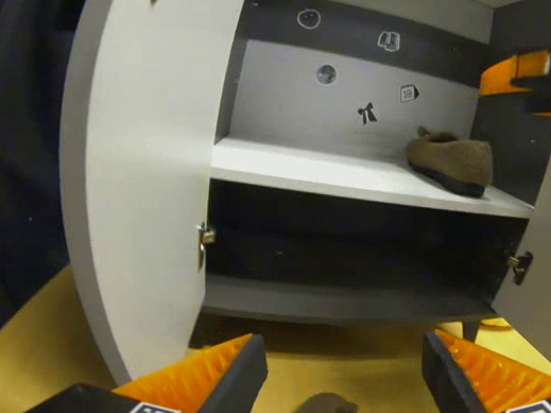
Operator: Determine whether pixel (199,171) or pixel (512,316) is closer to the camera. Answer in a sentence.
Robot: The nearer one is pixel (199,171).
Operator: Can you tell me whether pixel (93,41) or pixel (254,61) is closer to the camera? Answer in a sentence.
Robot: Pixel (93,41) sits closer.
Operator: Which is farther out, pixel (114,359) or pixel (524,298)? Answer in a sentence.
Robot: My answer is pixel (524,298).
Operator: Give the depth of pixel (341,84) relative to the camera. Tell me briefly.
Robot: About 60.6 centimetres from the camera.
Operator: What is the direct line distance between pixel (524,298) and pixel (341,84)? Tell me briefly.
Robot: About 54.1 centimetres apart.
